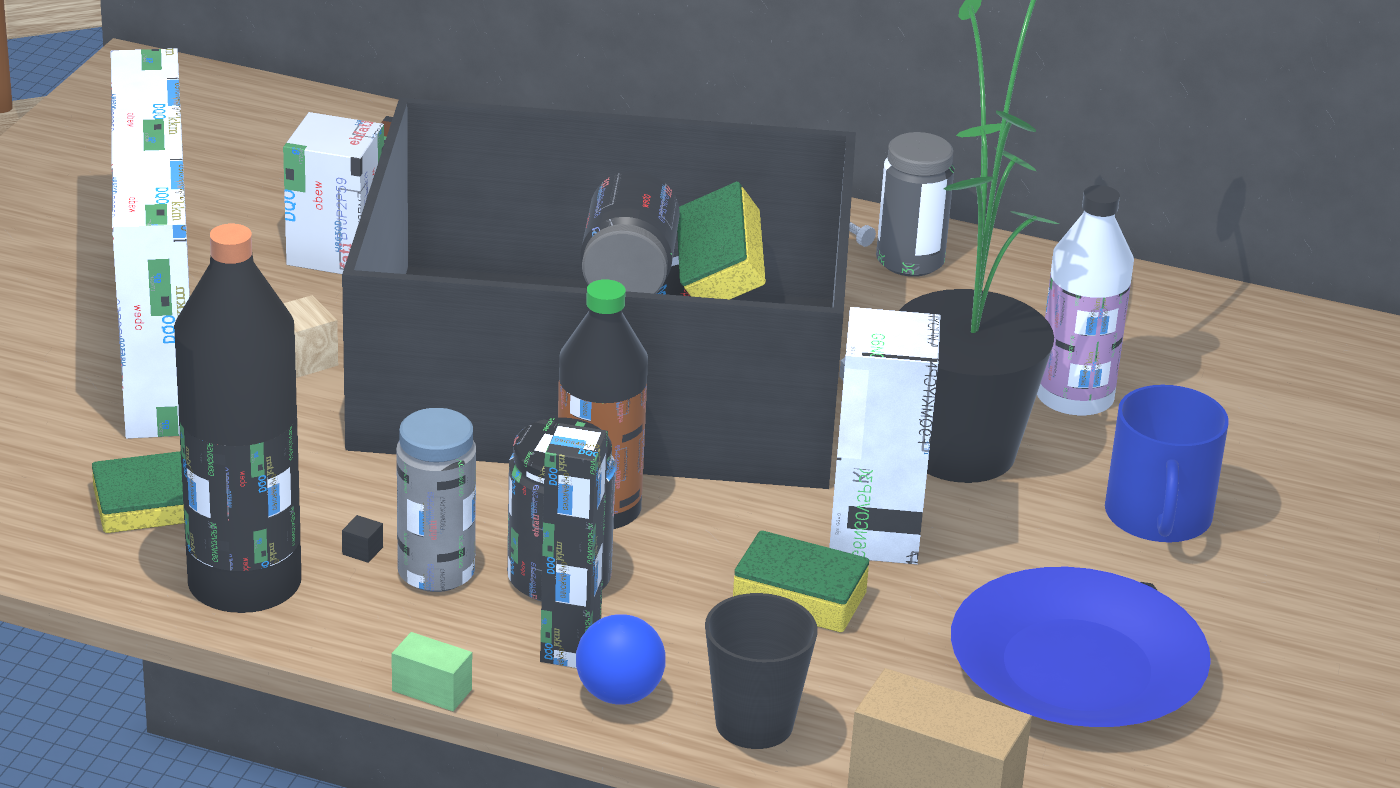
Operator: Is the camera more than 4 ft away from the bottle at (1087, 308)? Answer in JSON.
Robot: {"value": true}
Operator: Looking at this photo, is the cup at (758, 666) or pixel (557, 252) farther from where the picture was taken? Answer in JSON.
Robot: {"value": "pixel (557, 252)"}
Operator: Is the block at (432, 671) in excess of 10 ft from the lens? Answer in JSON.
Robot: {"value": false}
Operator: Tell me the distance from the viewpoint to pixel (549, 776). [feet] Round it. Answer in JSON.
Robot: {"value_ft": 12}
